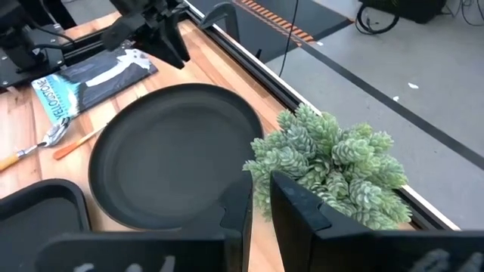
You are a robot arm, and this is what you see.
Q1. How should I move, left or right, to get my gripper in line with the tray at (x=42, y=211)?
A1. left

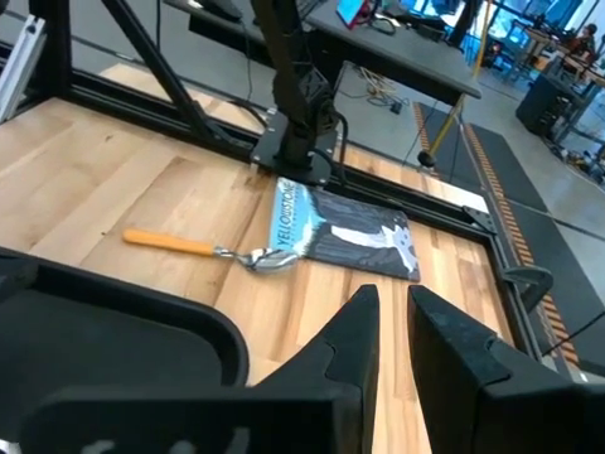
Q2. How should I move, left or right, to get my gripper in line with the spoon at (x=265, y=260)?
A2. left

